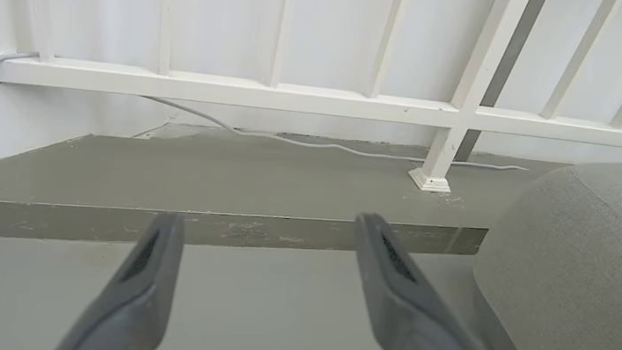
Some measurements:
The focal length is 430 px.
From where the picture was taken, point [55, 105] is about 30.1 inches away.
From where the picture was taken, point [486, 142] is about 46.9 inches away.
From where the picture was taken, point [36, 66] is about 25.7 inches away.
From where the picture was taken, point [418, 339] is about 2.8 inches away.
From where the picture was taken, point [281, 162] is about 36.9 inches away.
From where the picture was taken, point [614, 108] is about 42.4 inches away.
